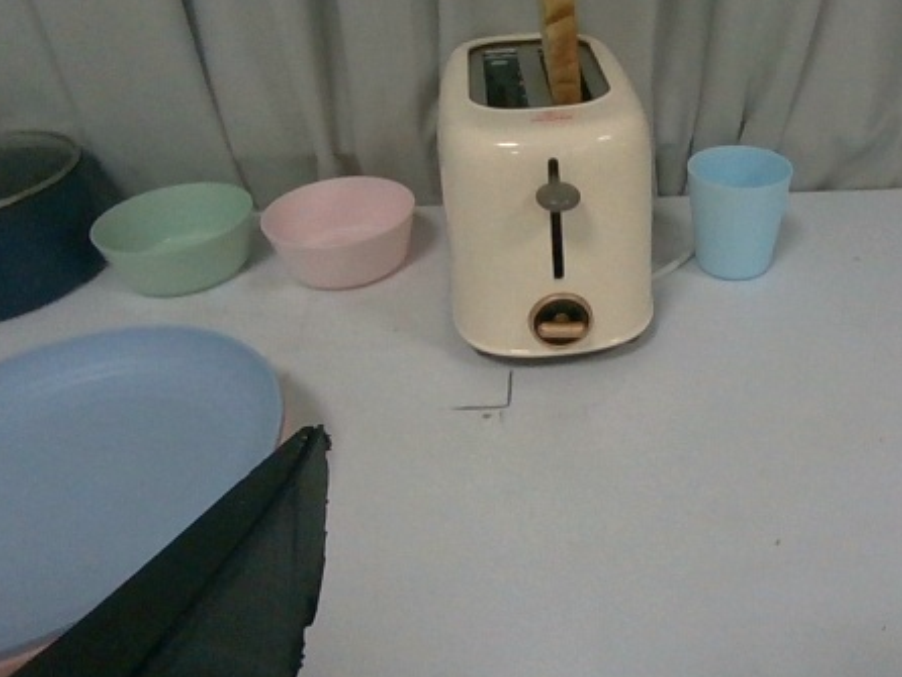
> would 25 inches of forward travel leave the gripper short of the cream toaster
Nope
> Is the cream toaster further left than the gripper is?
Yep
